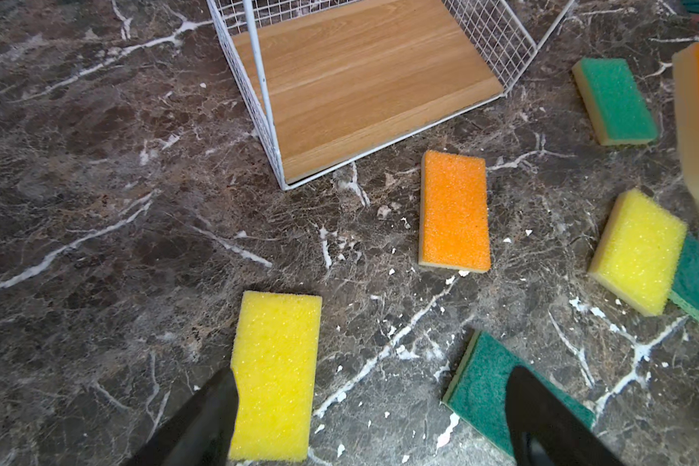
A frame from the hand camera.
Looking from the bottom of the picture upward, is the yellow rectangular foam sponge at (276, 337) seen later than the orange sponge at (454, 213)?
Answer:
No
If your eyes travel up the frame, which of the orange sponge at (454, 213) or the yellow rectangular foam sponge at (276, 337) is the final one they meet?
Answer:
The orange sponge
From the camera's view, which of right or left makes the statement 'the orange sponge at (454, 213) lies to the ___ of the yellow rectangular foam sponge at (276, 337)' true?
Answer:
Right
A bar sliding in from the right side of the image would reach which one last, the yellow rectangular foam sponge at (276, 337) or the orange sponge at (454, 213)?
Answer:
The yellow rectangular foam sponge
